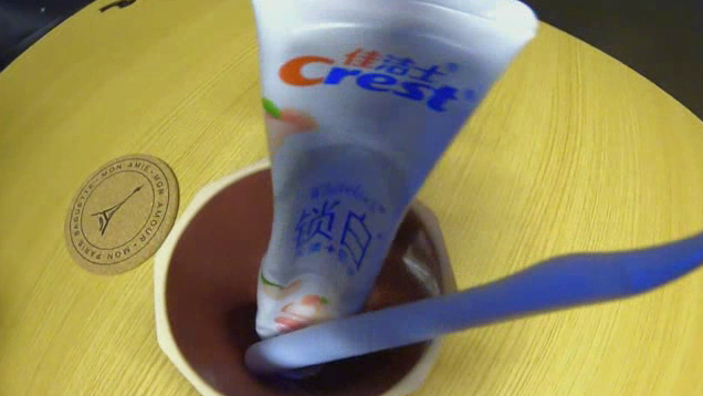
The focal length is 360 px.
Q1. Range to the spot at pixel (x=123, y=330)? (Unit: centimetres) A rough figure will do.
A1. 16 centimeters

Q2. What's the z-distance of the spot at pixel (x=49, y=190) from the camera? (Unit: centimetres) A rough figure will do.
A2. 21 centimeters

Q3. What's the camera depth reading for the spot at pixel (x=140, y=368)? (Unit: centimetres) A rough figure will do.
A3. 15 centimeters

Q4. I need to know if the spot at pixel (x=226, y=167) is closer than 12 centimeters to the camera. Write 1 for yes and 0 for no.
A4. 0

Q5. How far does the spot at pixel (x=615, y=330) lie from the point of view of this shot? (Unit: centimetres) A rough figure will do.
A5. 17 centimeters

